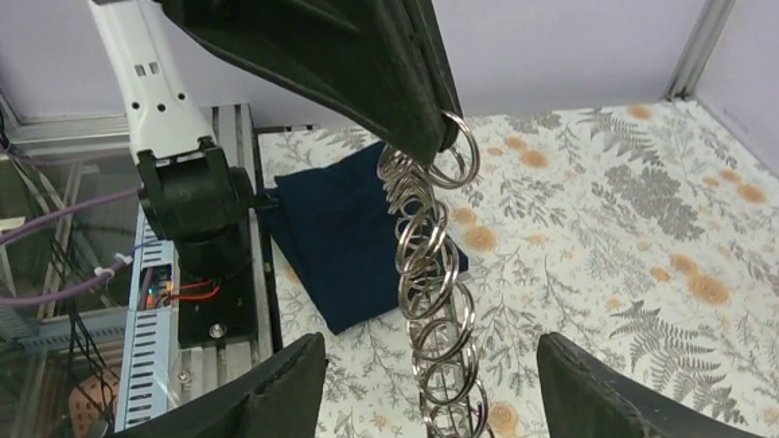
Let's figure out how wide the dark blue cloth at column 330, row 223 is.
=> around 11.7 cm
